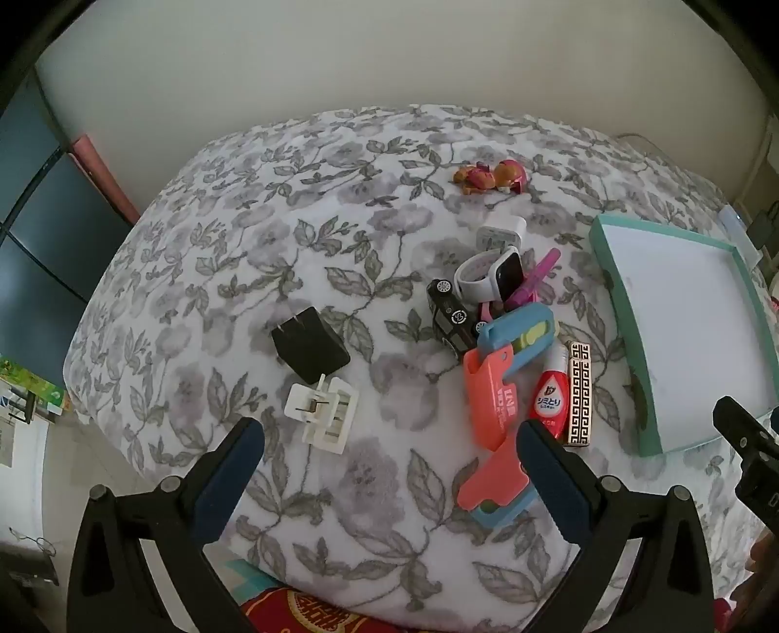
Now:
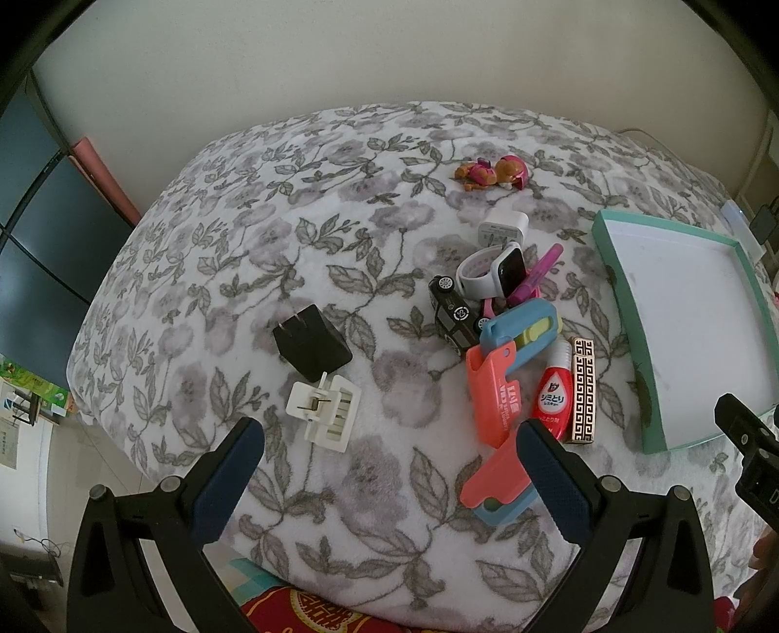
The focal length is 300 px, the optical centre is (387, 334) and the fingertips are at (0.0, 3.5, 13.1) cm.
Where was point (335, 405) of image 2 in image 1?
[333, 407]
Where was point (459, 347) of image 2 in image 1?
[456, 351]
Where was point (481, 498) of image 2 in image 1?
[478, 500]
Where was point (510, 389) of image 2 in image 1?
[506, 392]
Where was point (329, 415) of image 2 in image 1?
[327, 417]
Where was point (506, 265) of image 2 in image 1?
[504, 269]
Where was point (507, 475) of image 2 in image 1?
[504, 478]
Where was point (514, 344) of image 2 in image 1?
[511, 348]
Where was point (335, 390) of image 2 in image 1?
[333, 392]
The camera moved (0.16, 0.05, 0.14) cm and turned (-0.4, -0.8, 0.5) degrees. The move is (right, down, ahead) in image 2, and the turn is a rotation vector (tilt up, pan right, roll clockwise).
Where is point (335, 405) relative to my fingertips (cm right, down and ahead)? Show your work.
Match in image 1: (333, 407)
Lens distortion: small
Without the rotation = (333, 407) rotated by (0.4, 0.8, -0.5) degrees = (338, 405)
Shift in x = 338 − 335 = 3 px, too small to triangulate
Estimated depth ≈ 18.8 cm
Right of the camera ≈ -3.4 cm
Down from the camera ≈ 4.6 cm
Offset = (right, down, depth) − fingertips = (-3.4, 4.6, 18.8) − (0.0, 3.5, 13.1) = (-3.4, 1.1, 5.7) cm
Between the fingers? no
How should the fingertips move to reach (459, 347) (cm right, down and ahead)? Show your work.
Match in image 1: (456, 351)
Lens distortion: small
Without the rotation = (456, 351) rotated by (0.4, 0.8, -0.5) degrees = (461, 348)
Shift in x = 461 − 459 = 2 px, too small to triangulate
Estimated depth ≈ 20.7 cm
Right of the camera = (x − centre x) × depth ÷ focal length = (459 − 387) × 20.7 ÷ 300 = 5.0 cm
Down from the camera = (y − centre y) × depth ÷ focal length = (347 − 334) × 20.7 ÷ 300 = 0.9 cm
Offset = (right, down, depth) − fingertips = (5.0, 0.9, 20.7) − (0.0, 3.5, 13.1) = (5.0, -2.6, 7.6) cm
Between the fingers? no
